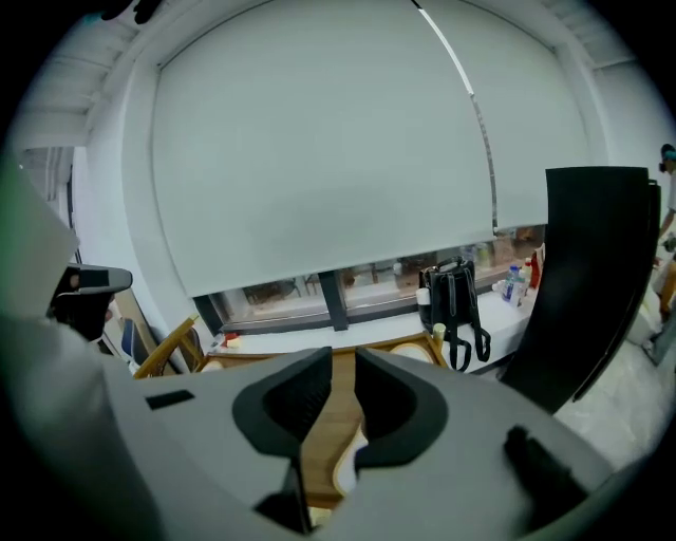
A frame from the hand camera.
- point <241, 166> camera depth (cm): 54
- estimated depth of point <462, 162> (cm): 49
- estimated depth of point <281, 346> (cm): 82
